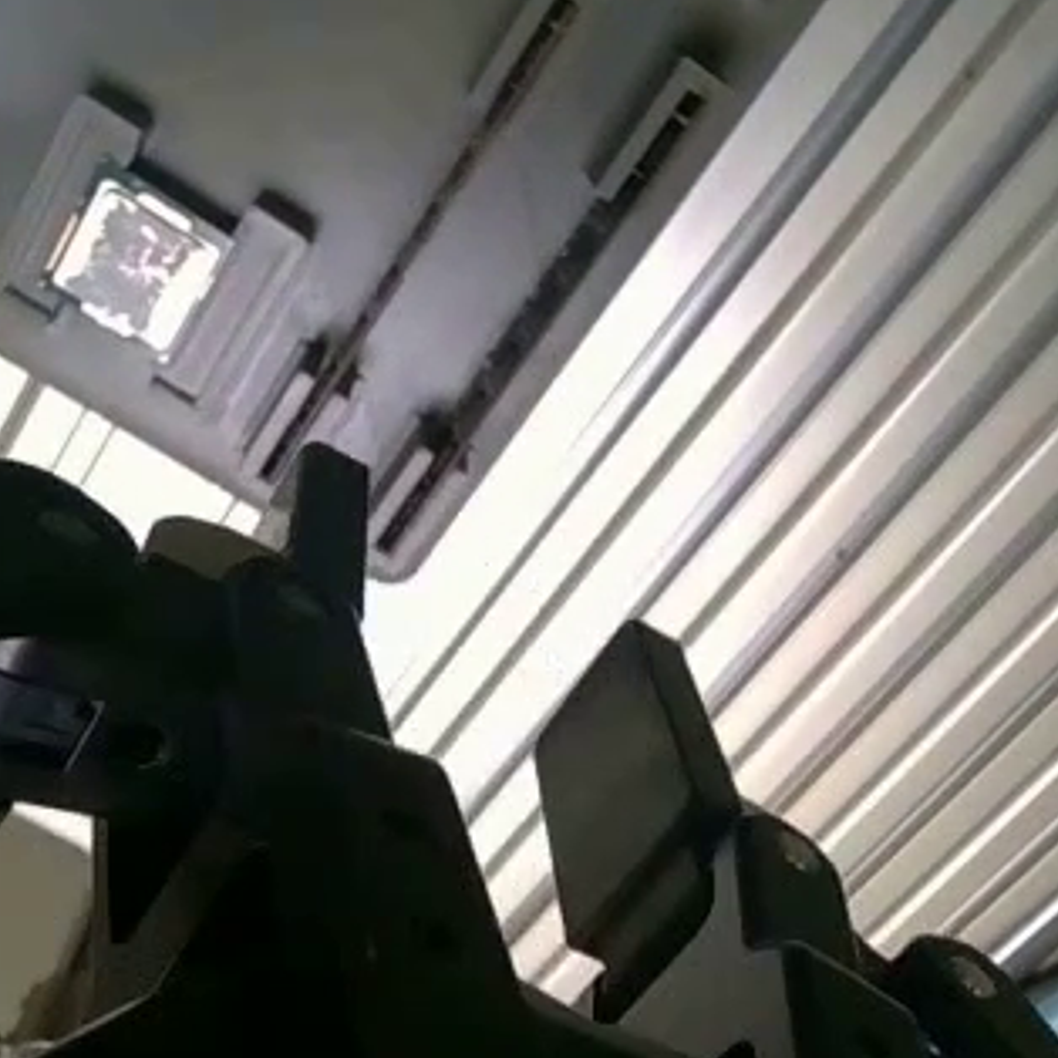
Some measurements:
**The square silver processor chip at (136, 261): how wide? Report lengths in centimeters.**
3.5

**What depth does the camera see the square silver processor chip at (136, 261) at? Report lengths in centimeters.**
32.8

